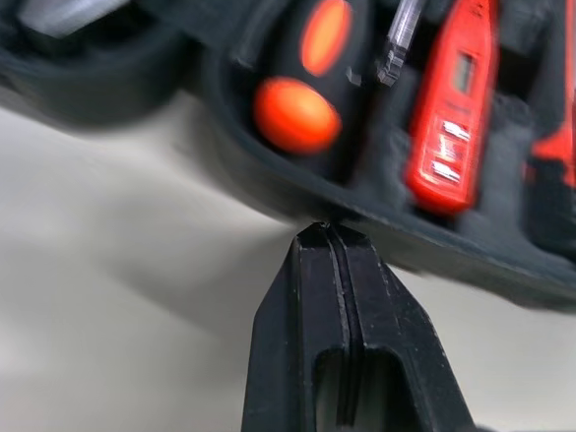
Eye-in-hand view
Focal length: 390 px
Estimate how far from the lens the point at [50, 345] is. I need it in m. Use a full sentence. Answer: In this image, the depth of the point at [50, 345] is roughly 0.090 m.
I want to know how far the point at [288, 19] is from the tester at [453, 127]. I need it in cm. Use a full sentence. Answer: The point at [288, 19] and the tester at [453, 127] sit about 5.5 cm from each other.
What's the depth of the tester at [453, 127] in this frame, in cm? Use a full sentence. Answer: The camera is separated from the tester at [453, 127] by 10.2 cm.
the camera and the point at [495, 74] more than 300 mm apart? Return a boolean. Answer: False
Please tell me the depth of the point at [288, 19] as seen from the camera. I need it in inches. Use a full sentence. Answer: Relative to the camera, the point at [288, 19] sits at a depth of 4.4 in.
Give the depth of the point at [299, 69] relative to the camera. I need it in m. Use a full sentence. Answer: In camera coordinates, the point at [299, 69] has a depth of 0.100 m.
